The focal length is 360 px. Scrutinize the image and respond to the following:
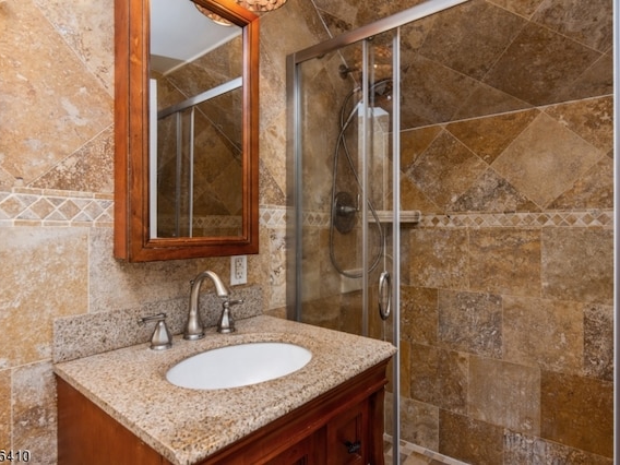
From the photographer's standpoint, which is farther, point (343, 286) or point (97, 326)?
point (343, 286)

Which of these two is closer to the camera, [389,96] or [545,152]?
[389,96]

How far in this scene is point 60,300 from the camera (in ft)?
3.22

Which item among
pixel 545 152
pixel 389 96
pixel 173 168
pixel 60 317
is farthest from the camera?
pixel 545 152

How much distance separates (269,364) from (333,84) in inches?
45.5

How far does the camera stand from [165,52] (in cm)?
112

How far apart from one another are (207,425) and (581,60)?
1.98m

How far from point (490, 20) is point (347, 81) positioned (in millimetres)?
673

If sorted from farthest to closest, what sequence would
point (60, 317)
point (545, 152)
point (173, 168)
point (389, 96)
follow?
1. point (545, 152)
2. point (389, 96)
3. point (173, 168)
4. point (60, 317)

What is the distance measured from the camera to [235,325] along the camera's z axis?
4.33 feet

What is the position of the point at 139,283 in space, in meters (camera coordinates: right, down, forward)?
(-0.53, 0.16, 1.14)

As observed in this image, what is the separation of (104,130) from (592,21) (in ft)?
5.97

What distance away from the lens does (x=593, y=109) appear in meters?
1.67

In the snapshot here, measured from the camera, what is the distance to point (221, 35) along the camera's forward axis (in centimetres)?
130

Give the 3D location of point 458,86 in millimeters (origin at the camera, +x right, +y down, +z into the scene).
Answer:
(778, -759, 1866)

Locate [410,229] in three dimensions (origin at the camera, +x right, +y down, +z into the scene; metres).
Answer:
(0.63, -0.02, 2.25)

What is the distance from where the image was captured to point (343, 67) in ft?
5.00

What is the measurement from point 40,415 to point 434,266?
6.26 ft

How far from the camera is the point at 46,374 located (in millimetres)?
955

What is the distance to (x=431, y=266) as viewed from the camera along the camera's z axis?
2.18 meters

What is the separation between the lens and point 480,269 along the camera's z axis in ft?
6.58

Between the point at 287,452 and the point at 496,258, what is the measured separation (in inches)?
64.1

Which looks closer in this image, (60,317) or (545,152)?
(60,317)
